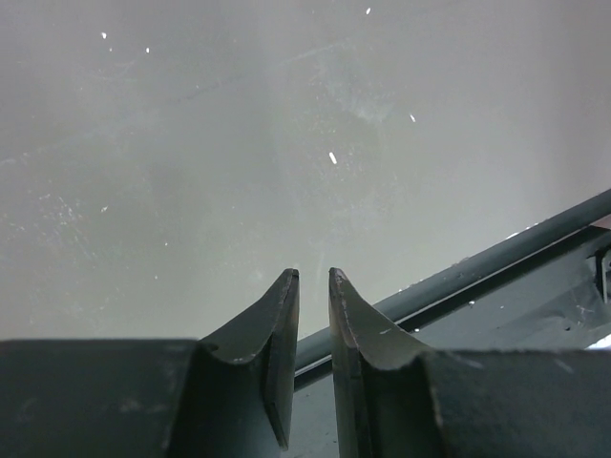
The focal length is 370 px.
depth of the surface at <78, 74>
Approximately 19.4 centimetres.
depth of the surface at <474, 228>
Approximately 29.3 centimetres.
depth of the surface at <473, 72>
Approximately 25.4 centimetres.
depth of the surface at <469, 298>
Approximately 31.6 centimetres.
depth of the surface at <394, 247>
Approximately 27.9 centimetres.
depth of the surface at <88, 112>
Approximately 20.1 centimetres.
